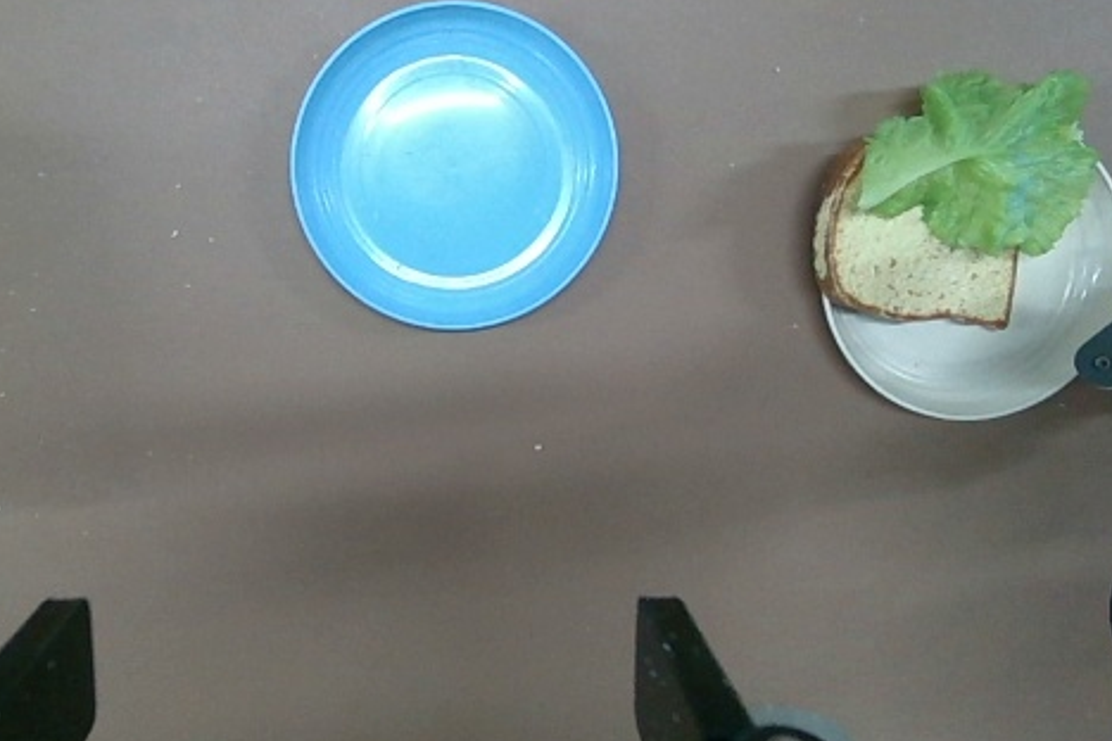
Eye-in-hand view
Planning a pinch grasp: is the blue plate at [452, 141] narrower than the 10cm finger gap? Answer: no
